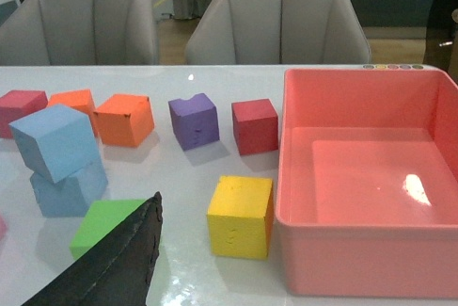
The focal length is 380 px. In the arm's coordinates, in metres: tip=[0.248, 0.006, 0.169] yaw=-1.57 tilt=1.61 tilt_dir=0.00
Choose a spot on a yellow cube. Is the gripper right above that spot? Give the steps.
Yellow cube: pixel (241, 217)
Where the gripper would land: below the image
Gap right in the image ≈ -0.043 m
Gap up in the image ≈ 0.204 m
Image right, in the arm's axes = (cos(yaw), sin(yaw)) = (cos(-1.57), sin(-1.57)) = (0.001, -1.000)
Image up, in the arm's axes = (-sin(yaw), cos(yaw)) = (1.000, 0.001)
Move = gap right × image right + gap up × image up = -0.043 × (0.001, -1.000) + 0.204 × (1.000, 0.001) = (0.204, 0.043) m
Target = tip + move = (0.248, 0.006) + (0.204, 0.043) = (0.452, 0.049) m
Length of the move = √(0.204² + 0.043²) = 0.208 m
Lined up (within 0.02 m)? 0.208 ≥ 0.02, so no
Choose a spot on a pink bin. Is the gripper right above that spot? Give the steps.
Pink bin: pixel (384, 267)
Where the gripper would land: below the image
Gap right in the image ≈ 0.087 m
Gap up in the image ≈ 0.154 m
Image right, in the arm's axes = (cos(yaw), sin(yaw)) = (cos(-1.57), sin(-1.57)) = (0.001, -1.000)
Image up, in the arm's axes = (-sin(yaw), cos(yaw)) = (1.000, 0.001)
Move = gap right × image right + gap up × image up = 0.087 × (0.001, -1.000) + 0.154 × (1.000, 0.001) = (0.154, -0.087) m
Target = tip + move = (0.248, 0.006) + (0.154, -0.087) = (0.402, -0.081) m
Length of the move = √(0.154² + (-0.087)²) = 0.177 m
Lined up (within 0.02 m)? 0.177 ≥ 0.02, so no
